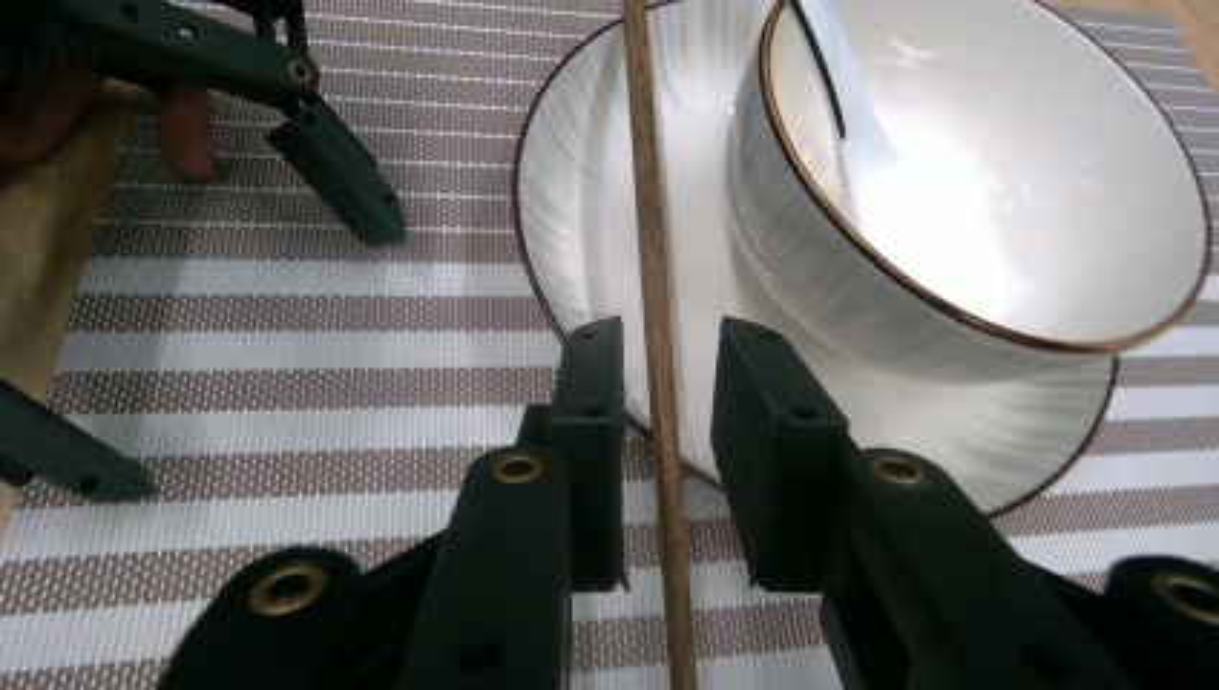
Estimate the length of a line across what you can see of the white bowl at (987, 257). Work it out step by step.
Physical size ≈ 11.3 cm
Edge pixels: (731, 191), (1200, 191)
Apparent size = 1200 − 731 = 469 px
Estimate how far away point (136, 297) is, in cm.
16.8
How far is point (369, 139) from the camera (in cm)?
20.1
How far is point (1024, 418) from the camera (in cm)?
17.7
